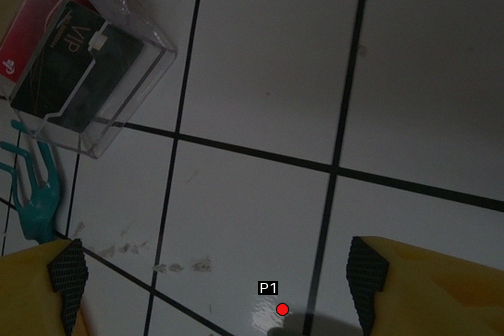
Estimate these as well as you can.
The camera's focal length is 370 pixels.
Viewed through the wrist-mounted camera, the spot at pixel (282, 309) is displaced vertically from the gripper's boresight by nine centimetres down.
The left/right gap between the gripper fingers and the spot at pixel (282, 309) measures three centimetres right.
